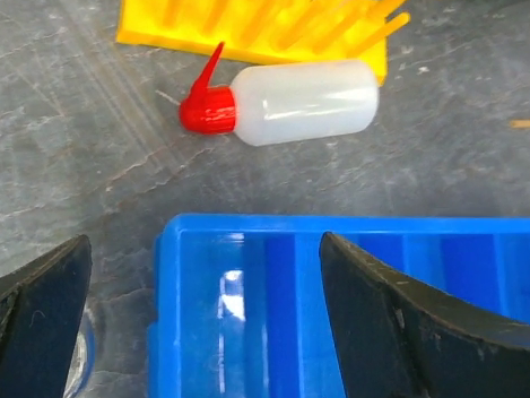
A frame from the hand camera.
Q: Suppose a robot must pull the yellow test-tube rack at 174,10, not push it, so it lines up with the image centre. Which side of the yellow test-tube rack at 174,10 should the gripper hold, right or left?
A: right
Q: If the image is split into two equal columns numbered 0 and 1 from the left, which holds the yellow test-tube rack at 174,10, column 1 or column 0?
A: column 0
